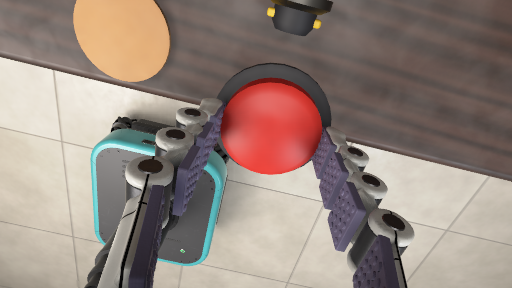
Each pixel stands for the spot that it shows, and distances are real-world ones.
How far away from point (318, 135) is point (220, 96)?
0.060 m

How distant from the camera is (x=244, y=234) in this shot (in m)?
1.413

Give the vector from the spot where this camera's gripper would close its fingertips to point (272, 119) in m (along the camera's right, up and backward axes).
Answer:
(0.002, 0.014, -0.002)

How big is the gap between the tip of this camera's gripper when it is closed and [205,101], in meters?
0.042

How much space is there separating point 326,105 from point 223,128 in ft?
0.198

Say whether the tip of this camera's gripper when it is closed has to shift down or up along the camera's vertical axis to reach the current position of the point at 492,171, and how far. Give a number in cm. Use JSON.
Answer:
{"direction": "down", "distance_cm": 3.0}

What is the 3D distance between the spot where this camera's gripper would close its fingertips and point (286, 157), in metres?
0.018

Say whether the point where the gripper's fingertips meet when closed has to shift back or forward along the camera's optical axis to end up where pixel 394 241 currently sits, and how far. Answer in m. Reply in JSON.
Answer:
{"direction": "back", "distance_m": 0.060}

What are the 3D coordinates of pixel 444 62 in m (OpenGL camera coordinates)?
(0.174, 0.075, -0.258)

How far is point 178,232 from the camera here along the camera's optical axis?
110.1 cm

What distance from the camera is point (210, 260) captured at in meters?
1.522

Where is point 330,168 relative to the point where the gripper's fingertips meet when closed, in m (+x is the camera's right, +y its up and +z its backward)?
(0.028, -0.011, 0.017)

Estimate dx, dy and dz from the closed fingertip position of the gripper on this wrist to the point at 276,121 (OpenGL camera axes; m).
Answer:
(0.004, 0.013, -0.002)

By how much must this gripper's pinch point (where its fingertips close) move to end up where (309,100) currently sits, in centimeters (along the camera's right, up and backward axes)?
(2.1, 2.4, 0.1)

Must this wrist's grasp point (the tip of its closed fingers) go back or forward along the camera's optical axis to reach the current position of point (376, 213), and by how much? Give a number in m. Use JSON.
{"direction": "back", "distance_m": 0.052}

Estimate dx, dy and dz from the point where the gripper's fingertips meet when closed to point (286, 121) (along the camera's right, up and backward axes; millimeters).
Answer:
(9, 13, -2)

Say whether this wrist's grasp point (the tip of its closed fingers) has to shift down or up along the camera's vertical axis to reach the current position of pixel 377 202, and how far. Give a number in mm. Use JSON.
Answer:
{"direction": "down", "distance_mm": 23}

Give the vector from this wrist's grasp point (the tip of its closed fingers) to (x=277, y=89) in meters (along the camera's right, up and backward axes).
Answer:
(0.004, 0.029, 0.004)

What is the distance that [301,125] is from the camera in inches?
5.98

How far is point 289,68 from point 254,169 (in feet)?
0.203
